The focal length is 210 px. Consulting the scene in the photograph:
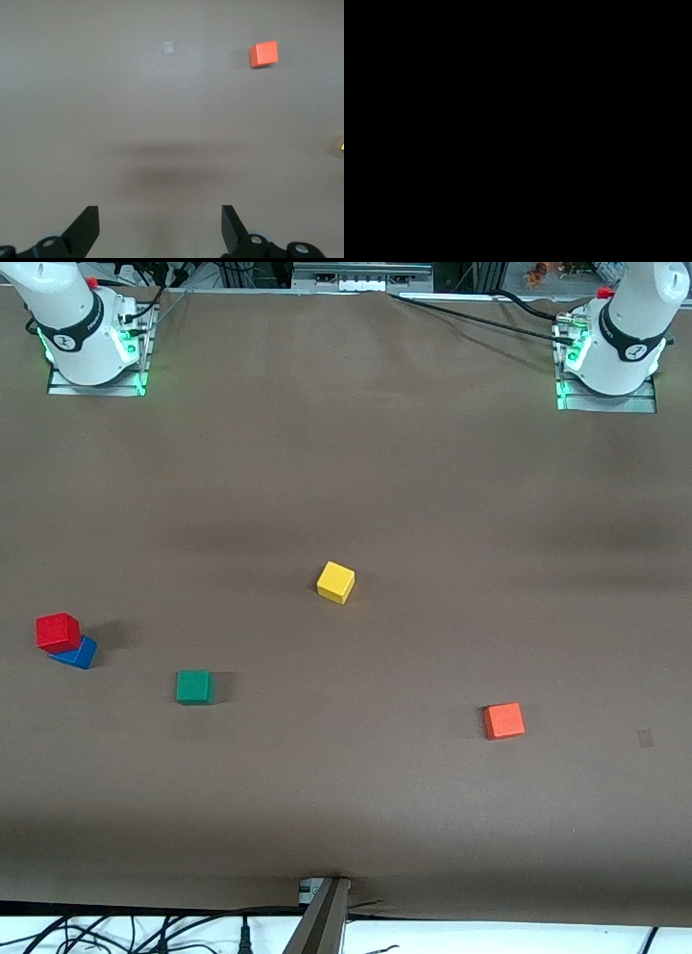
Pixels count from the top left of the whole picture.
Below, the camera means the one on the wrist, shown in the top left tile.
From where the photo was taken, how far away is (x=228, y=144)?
591 mm

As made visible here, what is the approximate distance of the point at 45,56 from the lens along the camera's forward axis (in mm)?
562

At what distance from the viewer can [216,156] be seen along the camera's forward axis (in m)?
0.60

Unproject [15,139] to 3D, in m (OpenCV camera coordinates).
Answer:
(-0.463, 0.025, 0.603)

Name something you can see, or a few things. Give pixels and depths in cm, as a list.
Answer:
- table [161, 226]: 63.9 cm

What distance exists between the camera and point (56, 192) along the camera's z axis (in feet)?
2.06

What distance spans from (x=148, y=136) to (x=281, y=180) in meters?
0.41

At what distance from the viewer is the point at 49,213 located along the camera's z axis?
2.101 ft

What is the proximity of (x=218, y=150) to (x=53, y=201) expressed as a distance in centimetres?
52.2

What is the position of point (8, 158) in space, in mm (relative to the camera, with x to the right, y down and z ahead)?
(-491, 80, 613)

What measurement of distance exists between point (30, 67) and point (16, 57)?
0.04 metres

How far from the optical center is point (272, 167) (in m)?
0.60

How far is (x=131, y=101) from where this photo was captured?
577mm

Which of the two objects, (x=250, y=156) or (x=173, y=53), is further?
(x=250, y=156)

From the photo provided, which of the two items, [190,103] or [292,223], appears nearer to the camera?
[190,103]

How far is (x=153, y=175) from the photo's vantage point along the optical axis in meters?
0.61

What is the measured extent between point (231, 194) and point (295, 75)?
37.7cm

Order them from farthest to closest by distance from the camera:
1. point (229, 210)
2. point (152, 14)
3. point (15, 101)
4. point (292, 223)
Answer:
point (292, 223) → point (15, 101) → point (152, 14) → point (229, 210)
